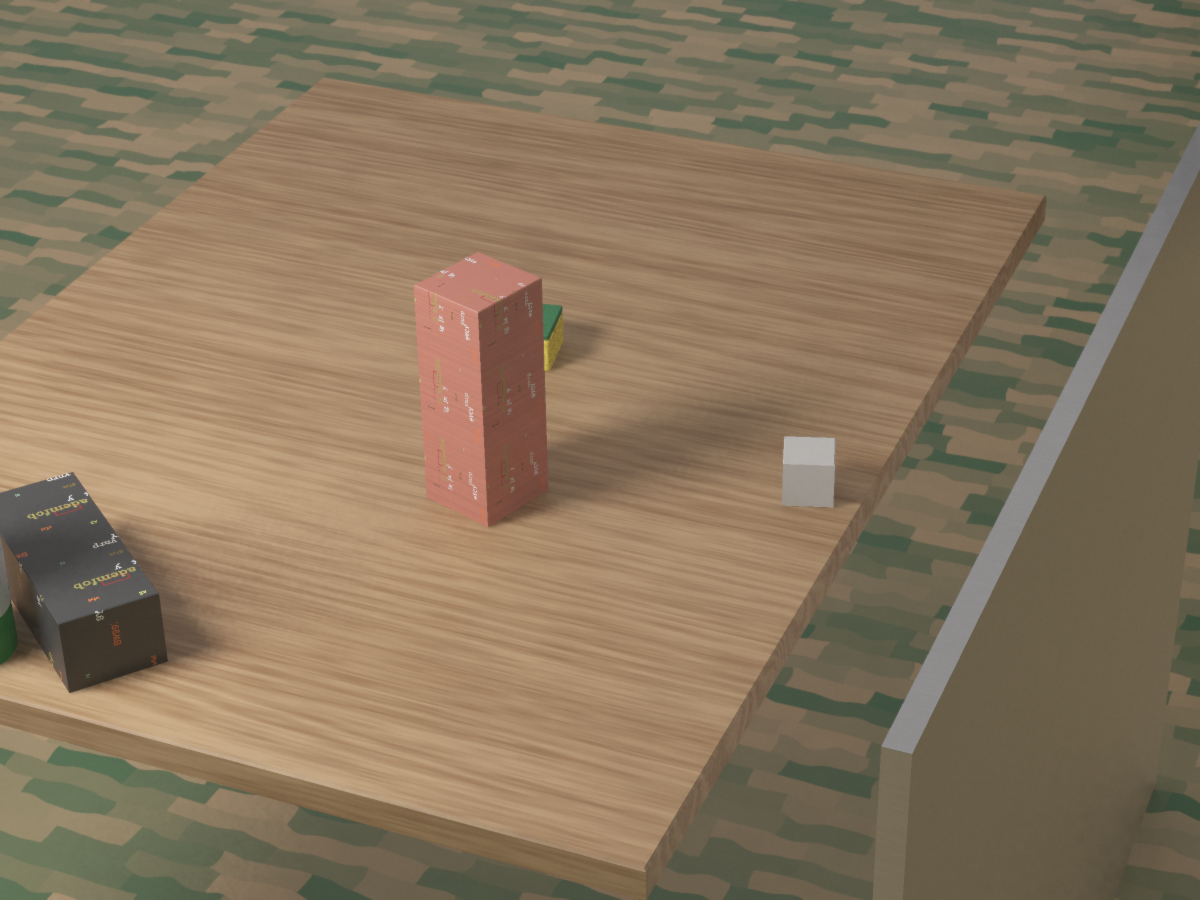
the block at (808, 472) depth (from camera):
2.09m
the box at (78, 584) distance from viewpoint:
1.91m
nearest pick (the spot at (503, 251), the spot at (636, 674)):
The spot at (636, 674)
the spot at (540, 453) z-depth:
2.11m
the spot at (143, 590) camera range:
1.91m
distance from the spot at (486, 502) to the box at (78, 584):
0.35m
